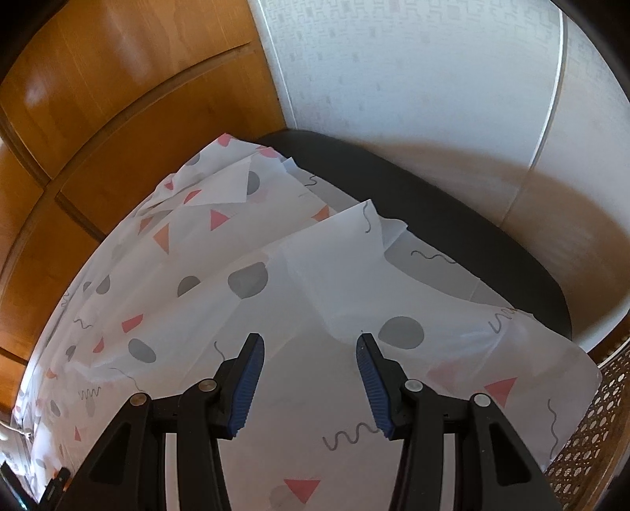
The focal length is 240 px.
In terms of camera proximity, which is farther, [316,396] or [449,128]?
[449,128]

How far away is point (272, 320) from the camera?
0.177 m

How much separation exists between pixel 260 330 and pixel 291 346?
0.088 feet

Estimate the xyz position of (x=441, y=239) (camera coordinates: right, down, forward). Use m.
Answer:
(0.129, -0.034, 0.211)

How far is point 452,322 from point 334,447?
4.85 inches

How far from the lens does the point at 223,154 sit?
0.251m

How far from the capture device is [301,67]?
0.274m

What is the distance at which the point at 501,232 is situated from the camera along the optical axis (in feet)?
0.669

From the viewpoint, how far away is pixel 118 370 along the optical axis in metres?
0.189

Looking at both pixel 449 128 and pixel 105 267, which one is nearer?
pixel 449 128

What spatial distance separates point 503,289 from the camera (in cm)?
17.1

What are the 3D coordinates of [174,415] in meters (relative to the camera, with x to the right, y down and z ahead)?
(-0.046, 0.048, 0.063)

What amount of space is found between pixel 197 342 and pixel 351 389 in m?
0.129

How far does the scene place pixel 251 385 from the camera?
0.090 metres

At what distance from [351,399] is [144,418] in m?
0.142

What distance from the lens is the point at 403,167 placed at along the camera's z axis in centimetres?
28.8

